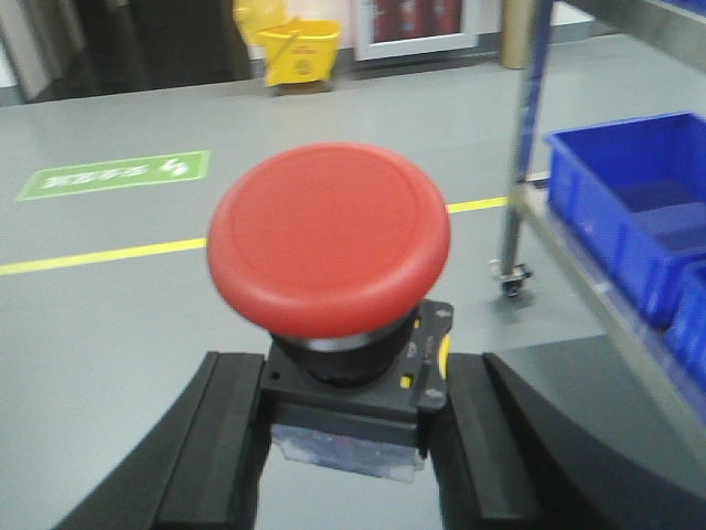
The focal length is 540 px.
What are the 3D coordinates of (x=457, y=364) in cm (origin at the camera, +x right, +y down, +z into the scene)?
(2.2, 2.4, 11.1)

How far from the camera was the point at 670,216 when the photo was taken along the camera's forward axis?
1181mm

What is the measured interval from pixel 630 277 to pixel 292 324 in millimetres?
1014

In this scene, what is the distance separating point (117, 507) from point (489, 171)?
2.24 m

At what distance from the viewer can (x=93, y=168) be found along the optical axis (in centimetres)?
251.8

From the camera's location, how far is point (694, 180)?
1.22m

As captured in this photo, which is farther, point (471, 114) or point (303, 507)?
point (471, 114)

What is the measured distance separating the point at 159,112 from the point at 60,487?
2.26 meters

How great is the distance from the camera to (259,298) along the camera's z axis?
0.09m

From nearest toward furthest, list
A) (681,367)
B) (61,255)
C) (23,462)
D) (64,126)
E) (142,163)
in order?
(681,367), (23,462), (61,255), (142,163), (64,126)

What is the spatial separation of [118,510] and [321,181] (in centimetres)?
6.5

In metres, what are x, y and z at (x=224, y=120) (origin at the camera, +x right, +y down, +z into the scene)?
(-0.653, -0.659, 2.856)

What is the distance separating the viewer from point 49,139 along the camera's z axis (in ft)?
9.34

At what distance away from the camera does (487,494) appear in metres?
0.09

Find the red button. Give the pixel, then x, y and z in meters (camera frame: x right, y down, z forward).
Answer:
(330, 239), at (-0.003, -0.001, 0.097)

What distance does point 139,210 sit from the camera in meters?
2.18

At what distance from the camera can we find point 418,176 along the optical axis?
0.11 m

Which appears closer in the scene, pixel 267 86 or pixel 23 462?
pixel 23 462
